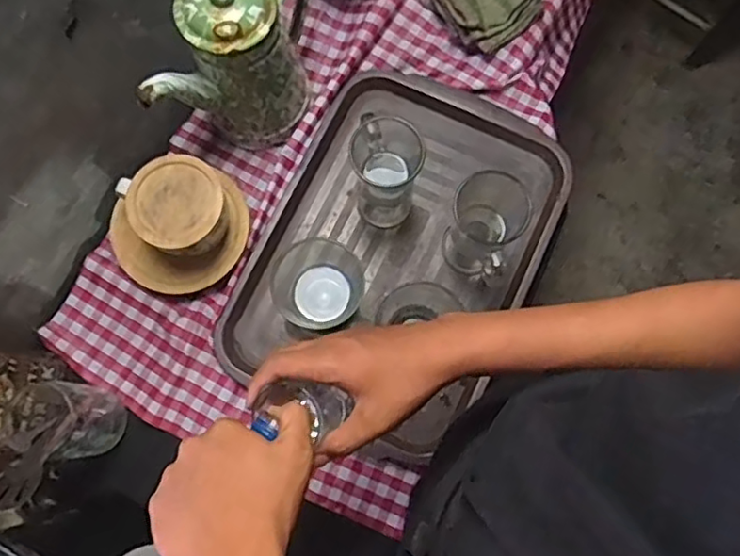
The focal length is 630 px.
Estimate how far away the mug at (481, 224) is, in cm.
69.6
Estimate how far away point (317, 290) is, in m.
0.643
